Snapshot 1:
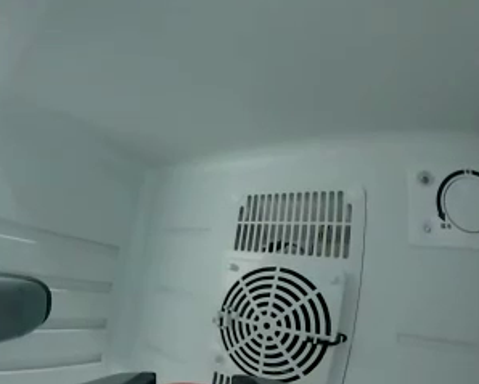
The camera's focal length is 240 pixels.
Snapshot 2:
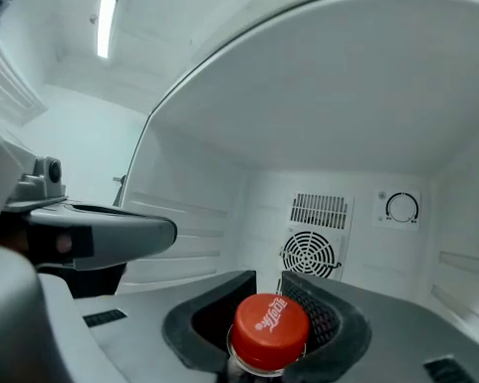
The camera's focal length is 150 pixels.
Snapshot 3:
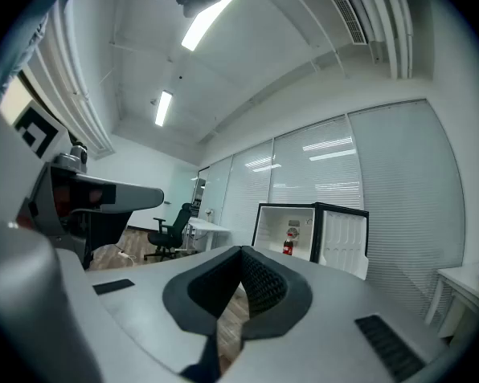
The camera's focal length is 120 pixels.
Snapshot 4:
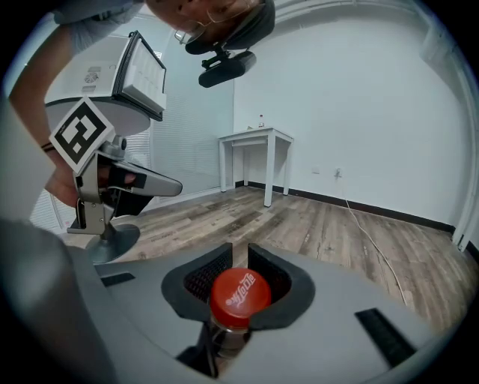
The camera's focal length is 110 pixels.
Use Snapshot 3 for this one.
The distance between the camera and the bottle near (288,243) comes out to 71.8 centimeters.
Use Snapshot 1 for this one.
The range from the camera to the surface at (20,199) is 15.7 centimeters.
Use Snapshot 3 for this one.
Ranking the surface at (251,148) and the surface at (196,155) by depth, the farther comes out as the surface at (196,155).
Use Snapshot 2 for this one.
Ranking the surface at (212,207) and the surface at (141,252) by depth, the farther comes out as the surface at (212,207).
